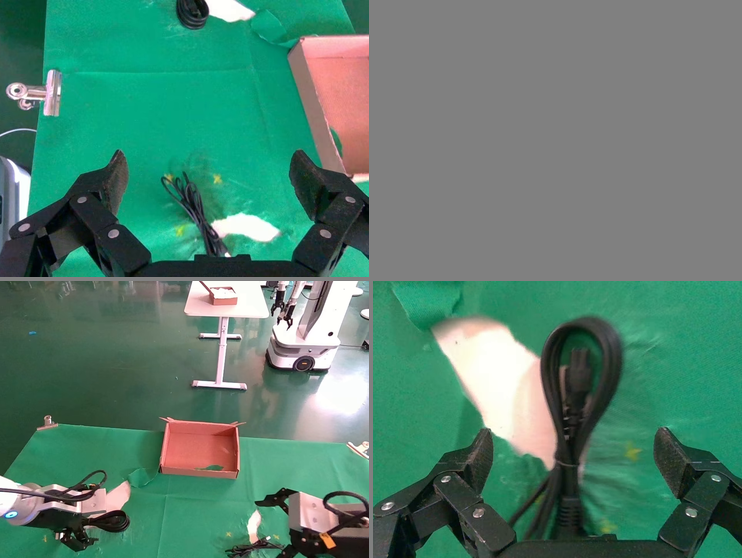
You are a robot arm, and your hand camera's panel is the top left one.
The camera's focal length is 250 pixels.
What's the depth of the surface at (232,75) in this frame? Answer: The camera is 42.6 centimetres from the surface at (232,75).
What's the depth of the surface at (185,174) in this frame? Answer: The camera is 34.4 centimetres from the surface at (185,174).
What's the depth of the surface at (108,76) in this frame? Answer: The camera is 39.0 centimetres from the surface at (108,76).
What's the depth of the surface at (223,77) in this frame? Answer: The camera is 42.2 centimetres from the surface at (223,77).
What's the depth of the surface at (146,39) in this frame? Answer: The camera is 42.5 centimetres from the surface at (146,39).
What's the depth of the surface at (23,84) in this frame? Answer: The camera is 34.4 centimetres from the surface at (23,84).
